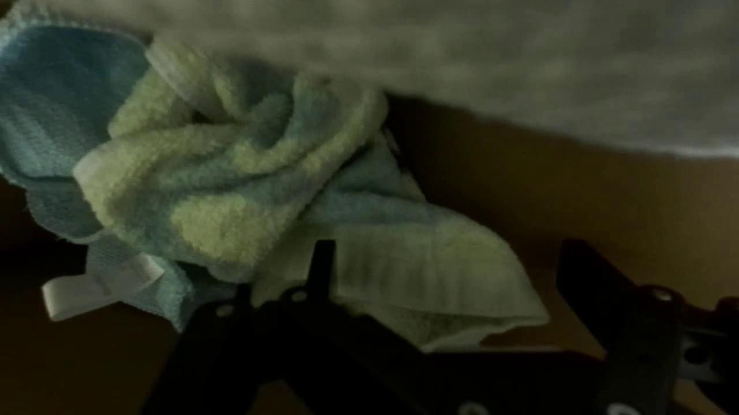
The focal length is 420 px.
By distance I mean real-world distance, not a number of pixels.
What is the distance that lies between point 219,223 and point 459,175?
92 millimetres

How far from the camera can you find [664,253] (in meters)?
0.144

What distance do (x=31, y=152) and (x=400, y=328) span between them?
14.2 centimetres

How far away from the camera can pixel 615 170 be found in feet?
0.462

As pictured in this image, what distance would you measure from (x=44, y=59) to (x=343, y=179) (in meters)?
0.107

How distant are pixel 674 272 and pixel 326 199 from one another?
0.402 ft

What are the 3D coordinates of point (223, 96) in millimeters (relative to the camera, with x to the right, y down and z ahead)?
(-52, -39, 148)

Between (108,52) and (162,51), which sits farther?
(108,52)

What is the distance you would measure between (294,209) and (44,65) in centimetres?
9.7

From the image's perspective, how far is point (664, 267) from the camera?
0.478ft

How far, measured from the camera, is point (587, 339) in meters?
0.168

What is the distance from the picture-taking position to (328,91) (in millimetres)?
142

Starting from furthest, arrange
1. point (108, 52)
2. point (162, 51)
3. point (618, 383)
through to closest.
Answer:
point (108, 52)
point (162, 51)
point (618, 383)

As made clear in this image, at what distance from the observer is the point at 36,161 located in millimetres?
143

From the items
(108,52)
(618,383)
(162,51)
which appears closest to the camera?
(618,383)

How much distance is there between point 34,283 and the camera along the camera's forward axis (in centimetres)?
21.8

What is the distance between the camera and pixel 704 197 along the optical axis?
0.133m

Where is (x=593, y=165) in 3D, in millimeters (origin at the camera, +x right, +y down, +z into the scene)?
(75, -15, 144)

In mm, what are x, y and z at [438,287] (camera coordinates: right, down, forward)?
(24, 28, 153)

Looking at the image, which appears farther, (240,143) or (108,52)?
(108,52)

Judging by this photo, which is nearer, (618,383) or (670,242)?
(618,383)

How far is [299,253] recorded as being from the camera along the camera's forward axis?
177 mm

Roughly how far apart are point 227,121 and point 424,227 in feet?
0.266
